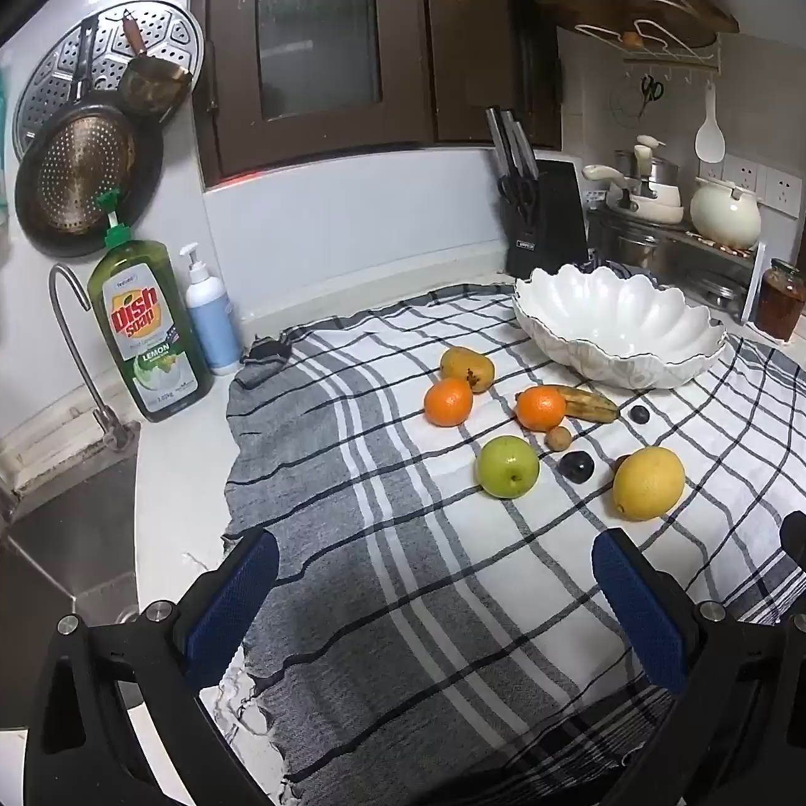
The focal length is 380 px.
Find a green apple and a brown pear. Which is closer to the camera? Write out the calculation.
Green apple: at (507, 466), depth ≈ 27.4 cm
Brown pear: at (466, 368), depth ≈ 38.4 cm
Comparison: 27.4 < 38.4
Closer: green apple
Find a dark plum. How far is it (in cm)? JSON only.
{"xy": [577, 466], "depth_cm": 29.5}
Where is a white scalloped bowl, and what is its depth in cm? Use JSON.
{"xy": [620, 326], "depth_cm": 50.4}
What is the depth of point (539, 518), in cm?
27.9
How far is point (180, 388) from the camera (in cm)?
40.3
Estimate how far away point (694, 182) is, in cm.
59.8
